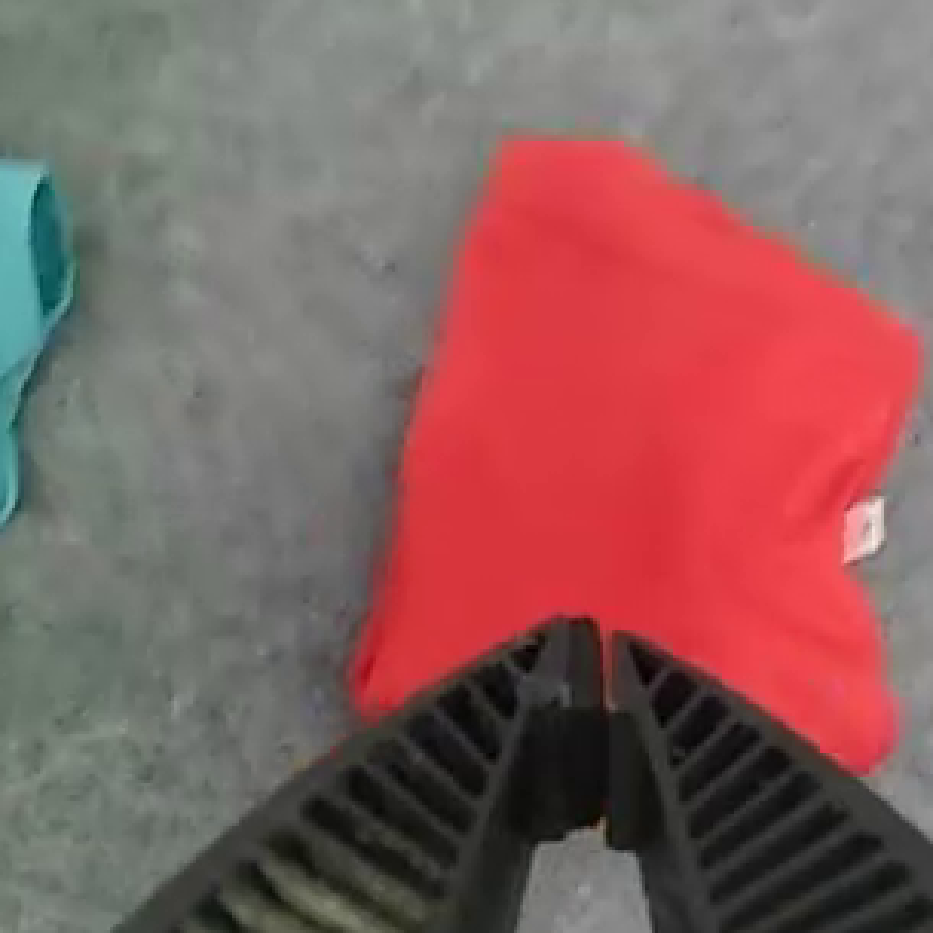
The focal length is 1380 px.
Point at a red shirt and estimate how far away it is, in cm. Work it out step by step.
Position in the image: (643, 435)
Opposite edges: (411, 420), (882, 473)
Span in the image = sqrt((882 - 411)^2 + (473 - 420)^2) = 474 px
Actual span ≈ 12.6 cm
Distance = focal length * actual span / span in the image = 1380 * 12.6 / 474 = 36.7 cm
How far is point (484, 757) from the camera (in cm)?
11.5
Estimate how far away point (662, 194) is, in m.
0.374
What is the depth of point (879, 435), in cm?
37.2
